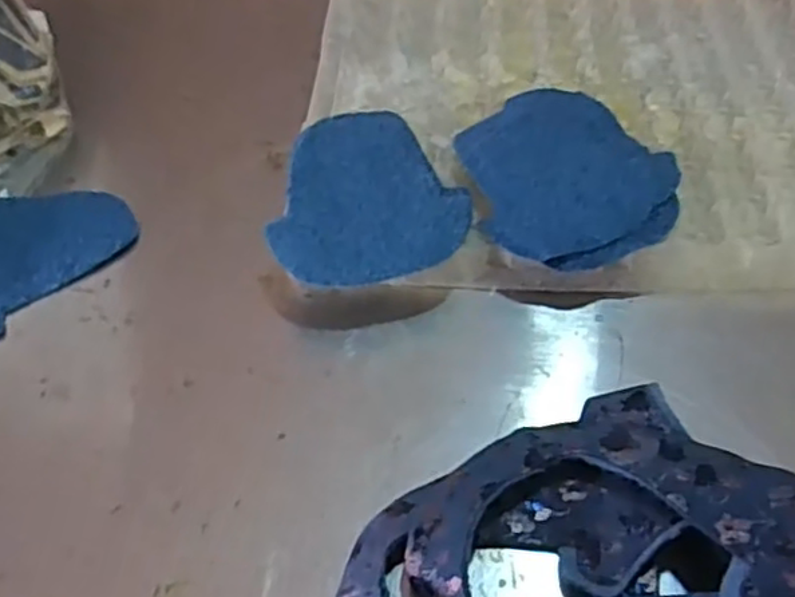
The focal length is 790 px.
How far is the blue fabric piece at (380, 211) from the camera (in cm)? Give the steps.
Endpoints: (267, 225), (470, 225)
Physical size ≈ 13.7 cm
Apparent size = 470 − 267 = 203 px
Depth = focal length × physical size / apparent size = 790 × 13.7 / 203 = 53.3 cm
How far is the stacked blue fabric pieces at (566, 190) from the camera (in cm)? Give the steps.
Endpoints: (466, 173), (681, 173)
Physical size ≈ 15.2 cm
Apparent size = 681 − 466 = 215 px
Depth = focal length × physical size / apparent size = 790 × 15.2 / 215 = 55.9 cm
